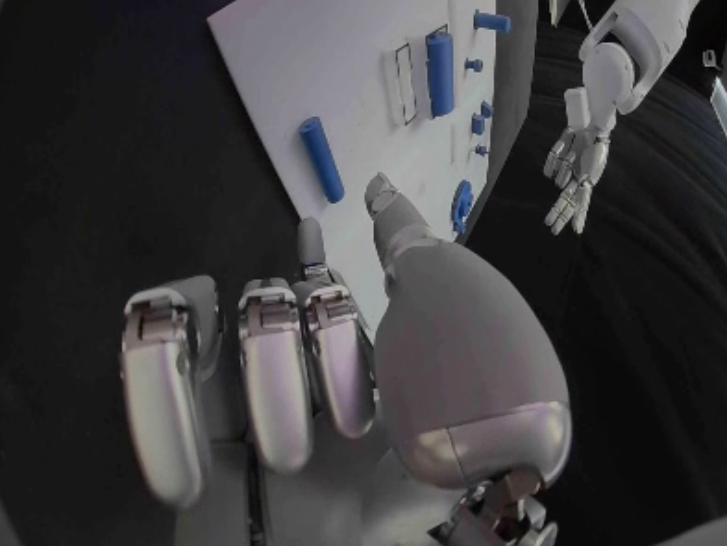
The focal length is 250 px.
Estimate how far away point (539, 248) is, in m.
0.837
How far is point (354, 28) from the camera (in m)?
0.146
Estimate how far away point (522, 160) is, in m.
1.049
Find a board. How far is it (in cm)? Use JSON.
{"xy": [317, 34], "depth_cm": 12.9}
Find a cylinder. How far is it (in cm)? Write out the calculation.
Location: (324, 156)
Edge pixels: (307, 121), (336, 202)
Size in the image = √((336 - 307)² + (202 - 121)²) = 86 px
Real size ≈ 5.1 cm
Depth = focal length · real size / size in the image = 250 · 5.1 / 86 = 14.8 cm
